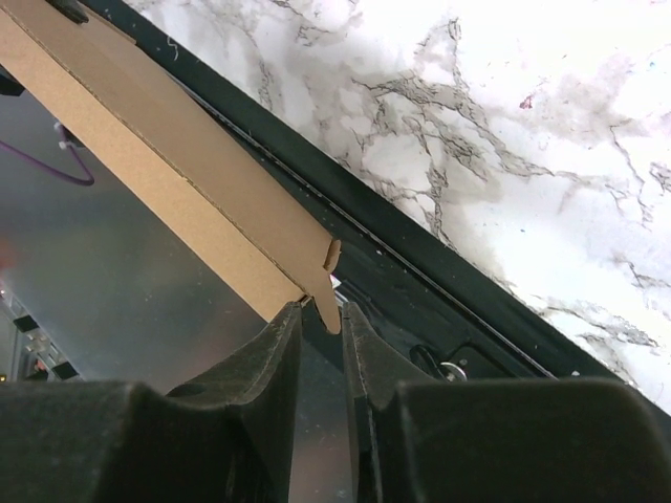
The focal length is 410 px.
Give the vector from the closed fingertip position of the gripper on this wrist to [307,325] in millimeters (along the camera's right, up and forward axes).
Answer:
(-23, -48, 241)

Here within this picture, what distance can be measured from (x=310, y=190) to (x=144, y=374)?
1.268 ft

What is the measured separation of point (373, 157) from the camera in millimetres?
320

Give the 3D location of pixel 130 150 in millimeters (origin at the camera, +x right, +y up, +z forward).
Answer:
(-84, 42, 165)

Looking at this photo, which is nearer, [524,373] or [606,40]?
[606,40]

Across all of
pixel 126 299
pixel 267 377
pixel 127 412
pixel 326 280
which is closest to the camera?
pixel 127 412

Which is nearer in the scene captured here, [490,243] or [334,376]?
[490,243]

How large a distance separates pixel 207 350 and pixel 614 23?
0.47 meters

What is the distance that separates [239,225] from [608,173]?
221 millimetres

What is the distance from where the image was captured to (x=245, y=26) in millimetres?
348

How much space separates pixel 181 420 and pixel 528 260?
11.02 inches

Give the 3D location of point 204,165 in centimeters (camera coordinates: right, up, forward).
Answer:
(-6.1, 4.0, 18.6)

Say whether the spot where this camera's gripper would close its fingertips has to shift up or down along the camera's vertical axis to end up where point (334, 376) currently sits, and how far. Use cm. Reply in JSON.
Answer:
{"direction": "down", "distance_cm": 9.7}

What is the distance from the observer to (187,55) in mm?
390

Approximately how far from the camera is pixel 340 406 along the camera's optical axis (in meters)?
0.40

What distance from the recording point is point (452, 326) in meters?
0.32

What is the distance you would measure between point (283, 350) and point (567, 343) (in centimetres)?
24.8

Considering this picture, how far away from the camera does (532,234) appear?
0.906 ft

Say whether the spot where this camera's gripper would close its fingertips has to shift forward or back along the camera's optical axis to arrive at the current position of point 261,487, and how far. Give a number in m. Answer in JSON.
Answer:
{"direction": "back", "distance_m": 0.066}

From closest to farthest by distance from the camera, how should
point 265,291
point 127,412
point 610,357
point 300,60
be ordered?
1. point 127,412
2. point 265,291
3. point 610,357
4. point 300,60

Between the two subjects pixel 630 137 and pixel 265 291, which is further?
pixel 630 137

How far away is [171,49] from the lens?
1.308ft

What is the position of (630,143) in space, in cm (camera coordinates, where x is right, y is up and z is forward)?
(17.1, 6.5, 23.8)

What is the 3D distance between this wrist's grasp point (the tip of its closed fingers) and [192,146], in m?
0.10

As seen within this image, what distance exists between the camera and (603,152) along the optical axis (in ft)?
0.81

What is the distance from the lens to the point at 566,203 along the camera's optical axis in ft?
0.86

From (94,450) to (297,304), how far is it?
120 millimetres
